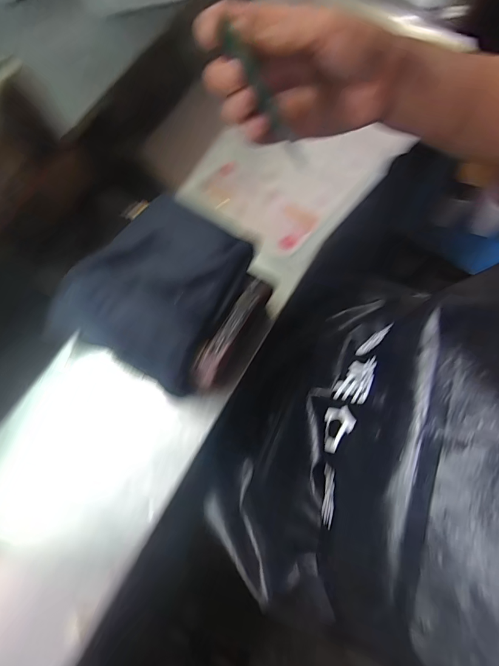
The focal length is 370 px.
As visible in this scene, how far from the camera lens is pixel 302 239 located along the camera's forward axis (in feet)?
1.439

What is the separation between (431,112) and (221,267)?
7.79 inches

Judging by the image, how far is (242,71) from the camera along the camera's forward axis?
0.722 feet

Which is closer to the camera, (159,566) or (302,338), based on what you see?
(302,338)

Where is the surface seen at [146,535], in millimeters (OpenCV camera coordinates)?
(-99, 195, 358)

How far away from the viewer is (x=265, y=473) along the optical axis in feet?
1.336

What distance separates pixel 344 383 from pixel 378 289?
0.753 ft

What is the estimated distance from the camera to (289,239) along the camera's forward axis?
442 millimetres

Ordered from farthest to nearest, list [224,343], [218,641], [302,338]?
[218,641]
[302,338]
[224,343]

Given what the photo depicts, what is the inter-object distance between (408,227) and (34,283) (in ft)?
2.293

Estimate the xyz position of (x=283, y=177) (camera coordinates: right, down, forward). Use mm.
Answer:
(42, -190, 454)

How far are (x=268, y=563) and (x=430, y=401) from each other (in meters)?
0.256

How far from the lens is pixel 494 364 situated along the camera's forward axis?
0.218 metres

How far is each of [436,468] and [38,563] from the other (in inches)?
15.78

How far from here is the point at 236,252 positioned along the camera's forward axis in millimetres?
331

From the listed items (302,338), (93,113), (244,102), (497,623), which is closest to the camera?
(497,623)

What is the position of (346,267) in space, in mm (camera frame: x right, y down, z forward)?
(222, -148, 846)

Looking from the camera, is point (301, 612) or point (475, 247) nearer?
point (301, 612)

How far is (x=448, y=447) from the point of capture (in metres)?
0.216

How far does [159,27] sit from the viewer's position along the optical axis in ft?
1.336

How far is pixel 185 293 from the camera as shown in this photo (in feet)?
1.104

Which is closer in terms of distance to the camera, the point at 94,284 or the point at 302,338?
the point at 94,284
